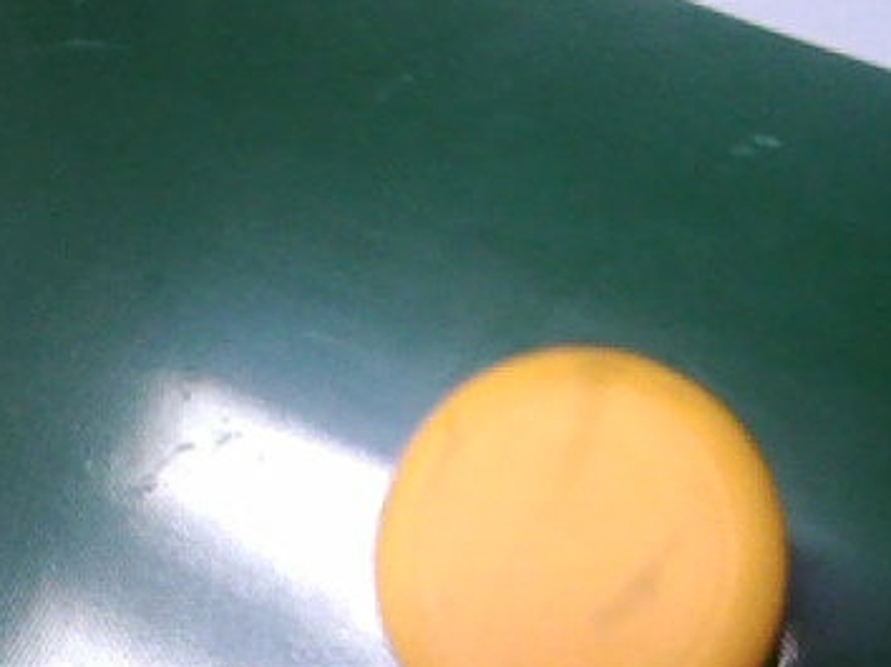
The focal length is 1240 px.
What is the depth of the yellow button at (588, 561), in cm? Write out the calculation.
True size ~ 3.4 cm
Edges: (378, 561), (786, 561)
Size in the image = 786 - 378 = 408 px
Distance = focal length * true size / size in the image = 1240 * 3.4 / 408 = 10.3 cm
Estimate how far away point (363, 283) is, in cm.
20.0
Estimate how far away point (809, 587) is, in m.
0.180
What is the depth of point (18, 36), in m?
0.220
